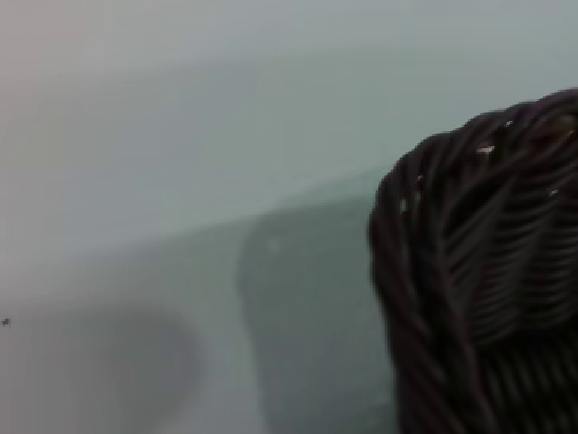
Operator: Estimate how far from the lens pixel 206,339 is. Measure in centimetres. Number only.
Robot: 32.1
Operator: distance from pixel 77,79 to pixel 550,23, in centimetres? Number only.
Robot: 22.4
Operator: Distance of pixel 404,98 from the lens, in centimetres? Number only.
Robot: 38.8
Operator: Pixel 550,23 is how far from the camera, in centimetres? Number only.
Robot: 43.7
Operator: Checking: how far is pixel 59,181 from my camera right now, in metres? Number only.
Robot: 0.335
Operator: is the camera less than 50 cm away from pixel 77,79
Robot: yes
